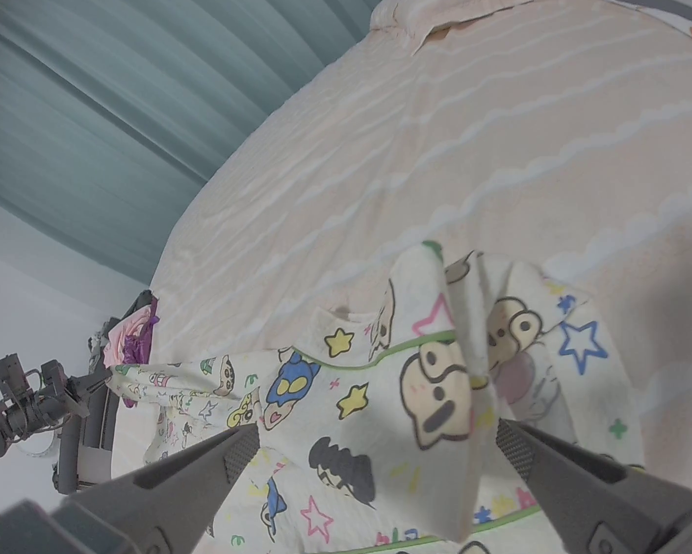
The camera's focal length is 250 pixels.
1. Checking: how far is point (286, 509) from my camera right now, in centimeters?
11.9 centimeters.
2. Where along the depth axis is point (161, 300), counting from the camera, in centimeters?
75.7 centimeters.
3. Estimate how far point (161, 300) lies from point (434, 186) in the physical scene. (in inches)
35.6 inches.
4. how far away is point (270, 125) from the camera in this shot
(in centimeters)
87.1 centimeters.
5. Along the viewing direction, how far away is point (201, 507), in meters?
0.050 meters.
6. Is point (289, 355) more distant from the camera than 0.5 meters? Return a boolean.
False
